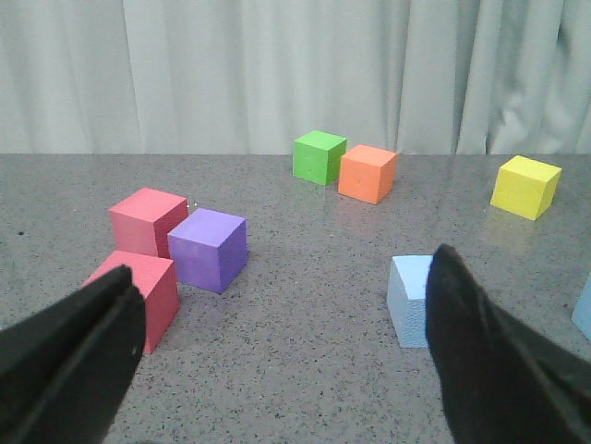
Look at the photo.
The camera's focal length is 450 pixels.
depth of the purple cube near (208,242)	18 inches.
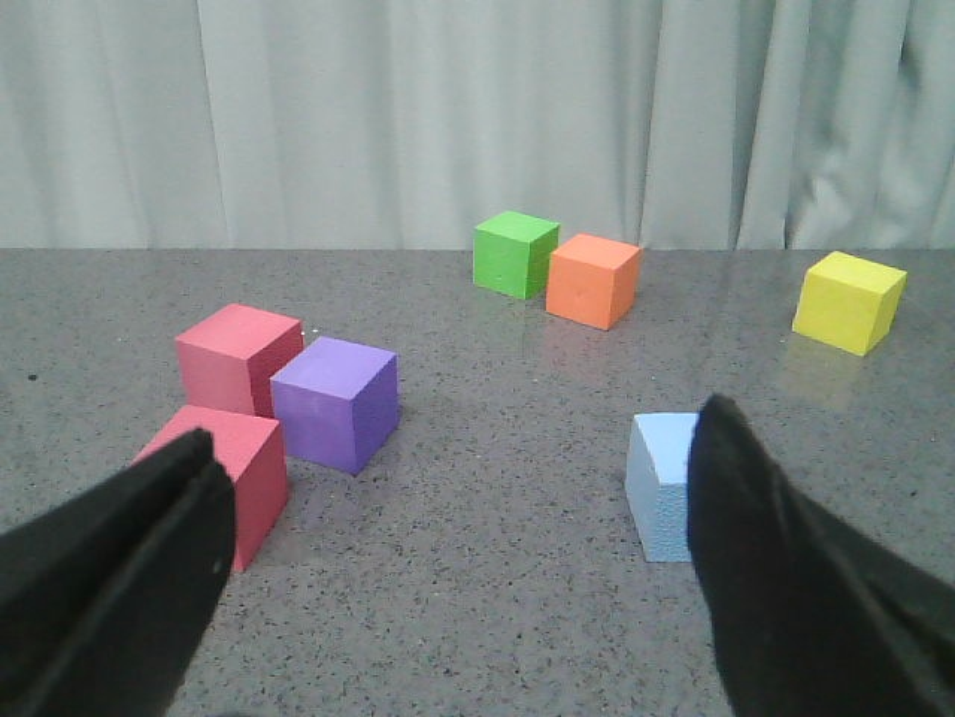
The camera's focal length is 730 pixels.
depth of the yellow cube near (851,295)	24 inches.
